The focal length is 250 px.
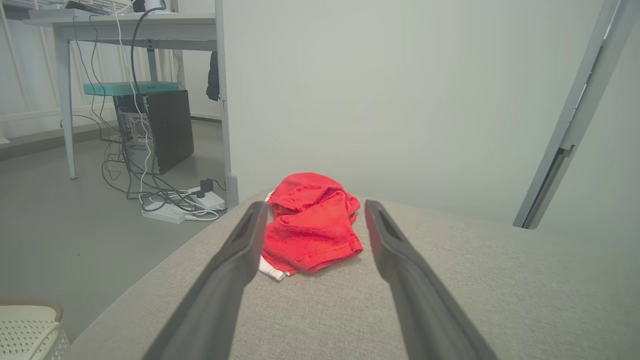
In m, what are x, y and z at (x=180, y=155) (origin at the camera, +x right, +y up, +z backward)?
(-1.001, 0.257, -1.745)

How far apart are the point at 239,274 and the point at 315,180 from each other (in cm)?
39.0

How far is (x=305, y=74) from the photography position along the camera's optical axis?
28.79 inches

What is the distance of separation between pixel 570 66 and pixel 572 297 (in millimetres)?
588

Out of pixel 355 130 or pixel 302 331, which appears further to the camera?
pixel 355 130

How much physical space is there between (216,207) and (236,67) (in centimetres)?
66.2

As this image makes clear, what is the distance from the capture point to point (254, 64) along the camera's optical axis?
0.759m

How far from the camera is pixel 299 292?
276mm

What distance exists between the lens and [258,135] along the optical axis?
84.8 centimetres

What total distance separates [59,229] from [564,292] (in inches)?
59.09

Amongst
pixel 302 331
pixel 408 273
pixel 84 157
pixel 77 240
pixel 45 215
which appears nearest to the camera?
pixel 408 273

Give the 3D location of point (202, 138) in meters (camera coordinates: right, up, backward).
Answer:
(-1.152, 0.511, -2.379)

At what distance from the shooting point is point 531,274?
0.320 m

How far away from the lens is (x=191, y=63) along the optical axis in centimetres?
300.6

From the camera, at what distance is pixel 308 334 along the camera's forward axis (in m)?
0.234

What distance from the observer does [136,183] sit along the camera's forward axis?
1.360 m

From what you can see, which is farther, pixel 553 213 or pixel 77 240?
pixel 77 240

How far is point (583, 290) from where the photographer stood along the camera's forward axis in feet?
0.971

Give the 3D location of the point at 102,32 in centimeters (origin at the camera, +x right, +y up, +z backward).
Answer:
(-85.5, 62.2, -91.0)

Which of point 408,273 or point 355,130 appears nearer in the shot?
point 408,273

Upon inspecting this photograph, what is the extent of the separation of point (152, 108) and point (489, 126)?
1.582 meters

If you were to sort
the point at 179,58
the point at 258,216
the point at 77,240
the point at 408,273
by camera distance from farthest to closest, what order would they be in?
the point at 179,58, the point at 77,240, the point at 258,216, the point at 408,273

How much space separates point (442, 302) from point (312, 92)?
76.1 cm
